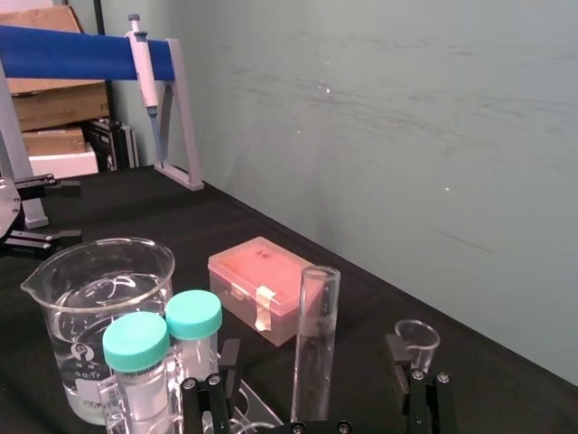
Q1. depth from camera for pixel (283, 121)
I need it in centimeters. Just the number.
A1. 94.7

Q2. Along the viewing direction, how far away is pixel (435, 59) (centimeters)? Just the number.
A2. 62.5

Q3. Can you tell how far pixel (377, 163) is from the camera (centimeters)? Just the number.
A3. 76.8

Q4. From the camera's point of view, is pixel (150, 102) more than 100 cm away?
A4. no

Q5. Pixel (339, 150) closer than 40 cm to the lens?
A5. no

